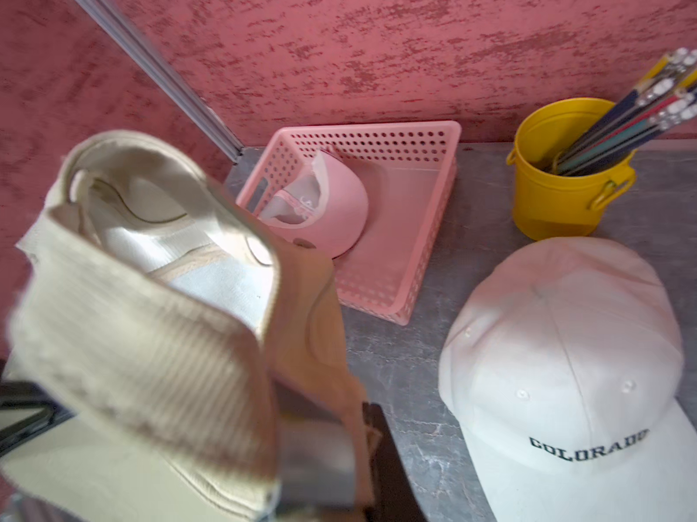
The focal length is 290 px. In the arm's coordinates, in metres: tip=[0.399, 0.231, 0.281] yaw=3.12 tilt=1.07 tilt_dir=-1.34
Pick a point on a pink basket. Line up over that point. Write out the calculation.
Pink basket: at (399, 156)
Spot straight below the gripper: (461, 443)
Offset right in the picture: about -0.026 m
Offset up in the picture: about 0.369 m
Picture right, in the arm's axes = (cos(yaw), sin(yaw)) = (cos(3.12), sin(3.12)) = (-1.000, 0.022)
Picture up, in the arm's axes = (-sin(yaw), cos(yaw)) = (-0.022, -1.000)
Move = offset right * picture right + offset up * picture up = -0.026 * (-1.000, 0.022) + 0.369 * (-0.022, -1.000) = (0.018, -0.370) m
New position = tip + move = (0.399, 0.231) + (0.018, -0.370) = (0.417, -0.139) m
Length of the move = sqrt(0.018^2 + (-0.370)^2) = 0.370 m
Lined up before the move (within 0.02 m)? 0.370 >= 0.02, so no
